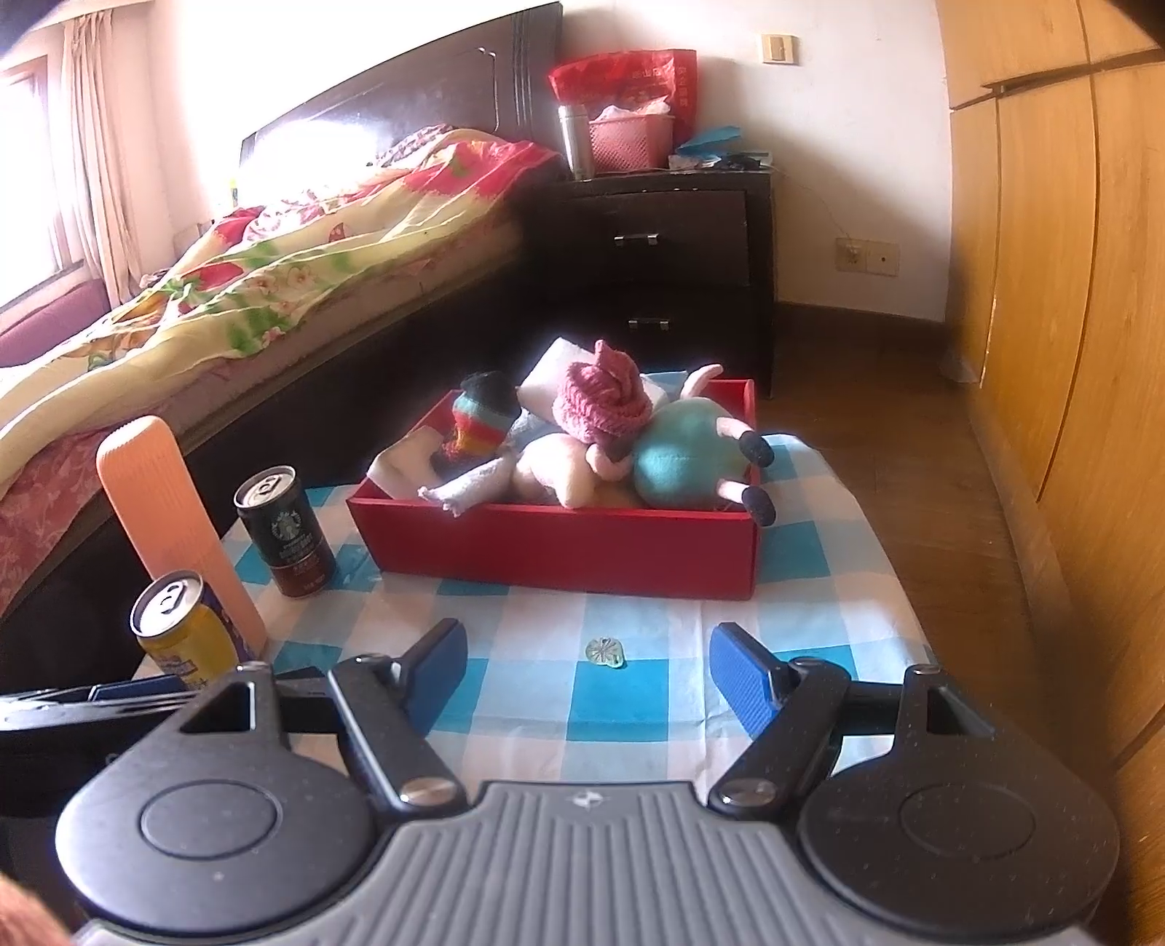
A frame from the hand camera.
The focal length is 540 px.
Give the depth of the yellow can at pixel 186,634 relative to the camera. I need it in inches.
Somewhere near 8.2 inches.

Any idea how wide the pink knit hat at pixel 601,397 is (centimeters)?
About 5.4 centimeters across.

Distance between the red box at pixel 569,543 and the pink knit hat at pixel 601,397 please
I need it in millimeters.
~87 millimeters

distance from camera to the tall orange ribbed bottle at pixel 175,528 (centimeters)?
Roughly 25.2 centimeters from the viewpoint.

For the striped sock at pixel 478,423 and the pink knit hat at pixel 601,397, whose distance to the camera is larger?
The striped sock is more distant.

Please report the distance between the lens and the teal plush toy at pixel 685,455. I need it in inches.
Depth: 11.5 inches.

